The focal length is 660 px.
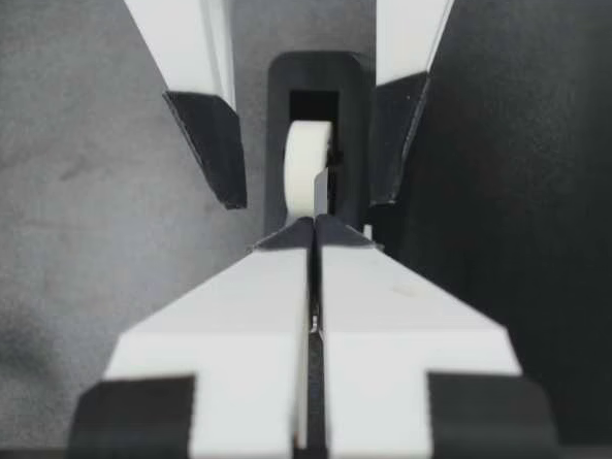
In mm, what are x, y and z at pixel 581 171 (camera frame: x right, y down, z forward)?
(154, -32, 368)

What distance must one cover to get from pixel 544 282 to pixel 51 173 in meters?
0.316

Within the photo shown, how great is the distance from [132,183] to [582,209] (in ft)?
0.890

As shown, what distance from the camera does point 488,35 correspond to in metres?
0.392

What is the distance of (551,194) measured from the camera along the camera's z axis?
1.210ft

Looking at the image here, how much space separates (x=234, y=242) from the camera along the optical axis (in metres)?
0.401

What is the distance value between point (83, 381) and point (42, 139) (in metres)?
0.163

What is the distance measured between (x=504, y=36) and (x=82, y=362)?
1.063 ft

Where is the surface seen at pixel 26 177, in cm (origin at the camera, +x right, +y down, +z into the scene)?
(-18.6, -3.4, 43.8)

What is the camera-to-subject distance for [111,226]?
0.420m

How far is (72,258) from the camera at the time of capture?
422mm

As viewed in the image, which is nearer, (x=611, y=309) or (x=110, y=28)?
(x=611, y=309)

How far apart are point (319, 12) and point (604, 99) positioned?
0.582 feet

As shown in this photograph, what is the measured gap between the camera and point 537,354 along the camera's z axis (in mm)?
356

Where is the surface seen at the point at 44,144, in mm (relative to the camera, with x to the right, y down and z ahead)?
(-174, -57, 440)

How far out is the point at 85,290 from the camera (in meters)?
0.416

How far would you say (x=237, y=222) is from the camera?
1.321 ft

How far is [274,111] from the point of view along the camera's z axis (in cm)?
37.2

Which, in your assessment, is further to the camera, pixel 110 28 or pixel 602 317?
pixel 110 28

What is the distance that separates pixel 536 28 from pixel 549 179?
0.092m
